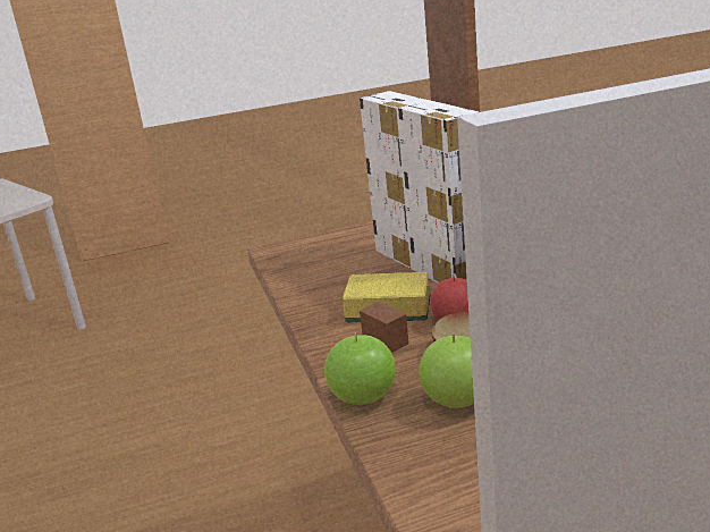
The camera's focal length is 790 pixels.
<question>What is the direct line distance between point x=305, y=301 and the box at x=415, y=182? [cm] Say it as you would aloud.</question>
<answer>Twenty-three centimetres</answer>
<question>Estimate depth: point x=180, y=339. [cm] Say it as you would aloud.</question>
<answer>Two hundred fifty-three centimetres</answer>
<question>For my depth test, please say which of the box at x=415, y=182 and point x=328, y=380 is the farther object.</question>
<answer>The box at x=415, y=182</answer>
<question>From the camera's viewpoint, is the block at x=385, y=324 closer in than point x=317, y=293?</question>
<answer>Yes</answer>
